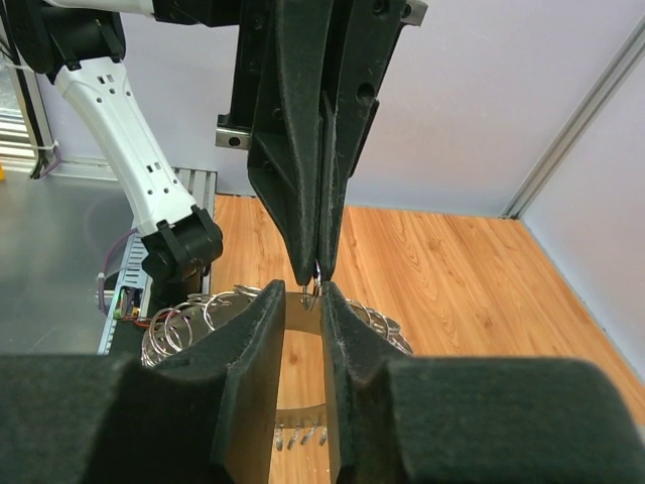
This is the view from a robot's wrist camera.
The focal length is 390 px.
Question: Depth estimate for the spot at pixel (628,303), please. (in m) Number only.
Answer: 0.706

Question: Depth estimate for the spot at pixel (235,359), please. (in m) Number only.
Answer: 0.078

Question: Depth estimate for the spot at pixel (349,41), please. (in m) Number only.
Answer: 0.155

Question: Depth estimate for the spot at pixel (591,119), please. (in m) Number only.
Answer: 0.797

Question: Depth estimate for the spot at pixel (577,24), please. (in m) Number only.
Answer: 0.686

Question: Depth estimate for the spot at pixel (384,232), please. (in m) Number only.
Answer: 0.785

